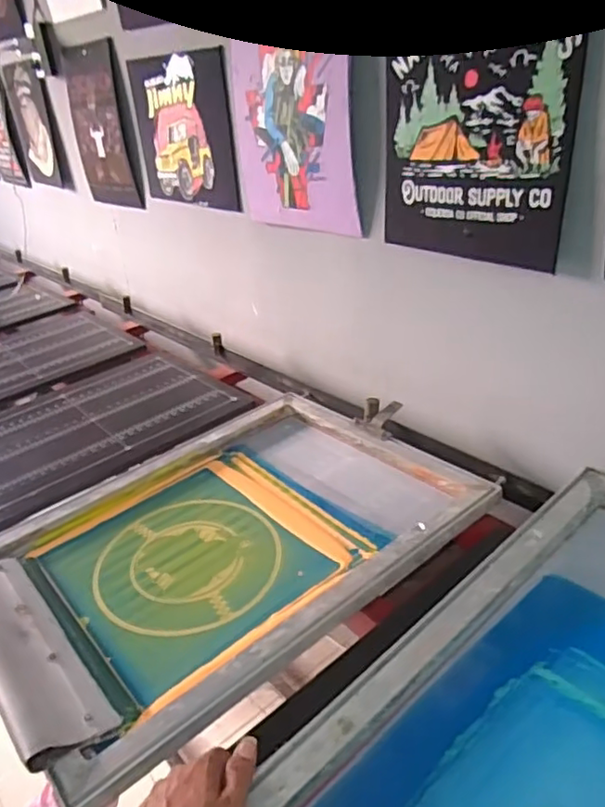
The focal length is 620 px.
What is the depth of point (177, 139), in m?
1.399
